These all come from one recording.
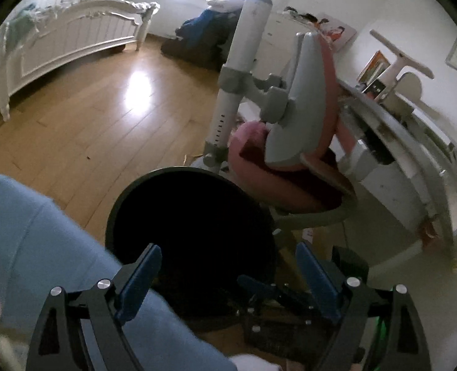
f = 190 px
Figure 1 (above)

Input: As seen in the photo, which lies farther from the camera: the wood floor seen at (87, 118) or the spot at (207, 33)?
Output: the spot at (207, 33)
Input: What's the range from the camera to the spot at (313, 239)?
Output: approximately 1014 millimeters
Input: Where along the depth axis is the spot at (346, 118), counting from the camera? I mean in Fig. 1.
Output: approximately 339 millimeters
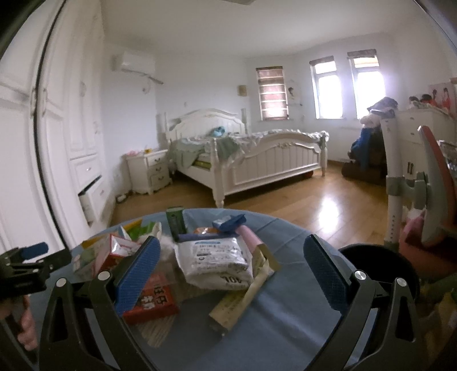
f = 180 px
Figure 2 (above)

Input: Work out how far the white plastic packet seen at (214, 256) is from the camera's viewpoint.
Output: approximately 196 millimeters
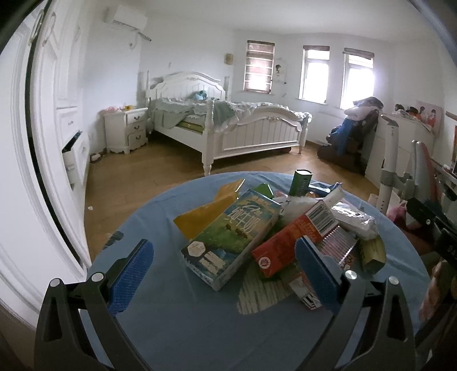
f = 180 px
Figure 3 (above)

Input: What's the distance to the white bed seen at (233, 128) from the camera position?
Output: approximately 1644 millimeters
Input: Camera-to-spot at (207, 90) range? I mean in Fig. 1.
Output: approximately 1758 millimeters
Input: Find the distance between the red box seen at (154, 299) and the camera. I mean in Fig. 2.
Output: approximately 163 millimeters
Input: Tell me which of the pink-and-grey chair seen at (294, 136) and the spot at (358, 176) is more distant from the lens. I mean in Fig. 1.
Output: the pink-and-grey chair seen at (294, 136)
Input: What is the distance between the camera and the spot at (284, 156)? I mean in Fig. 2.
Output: approximately 2034 millimeters
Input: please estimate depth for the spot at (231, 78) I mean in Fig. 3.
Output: approximately 3524 millimeters
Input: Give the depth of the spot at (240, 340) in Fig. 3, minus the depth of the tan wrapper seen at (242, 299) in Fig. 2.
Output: -48 millimeters
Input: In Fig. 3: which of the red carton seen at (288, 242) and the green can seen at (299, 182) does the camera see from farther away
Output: the green can
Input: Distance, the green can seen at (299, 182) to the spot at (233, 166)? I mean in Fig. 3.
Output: approximately 1747 millimeters
